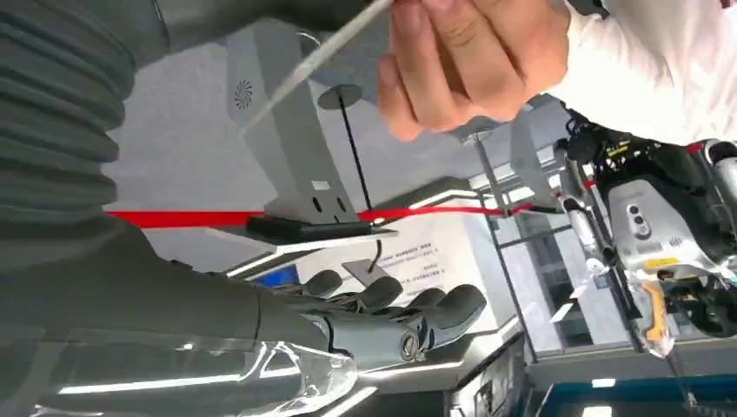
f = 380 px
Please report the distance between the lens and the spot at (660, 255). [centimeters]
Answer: ~131.9 centimeters
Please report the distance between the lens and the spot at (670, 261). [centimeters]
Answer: ~130.6 centimeters
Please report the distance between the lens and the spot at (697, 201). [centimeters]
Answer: ~129.0 centimeters
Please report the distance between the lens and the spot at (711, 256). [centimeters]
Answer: ~122.8 centimeters
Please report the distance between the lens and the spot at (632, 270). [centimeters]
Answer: ~140.0 centimeters
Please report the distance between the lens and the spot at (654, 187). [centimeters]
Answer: ~136.4 centimeters
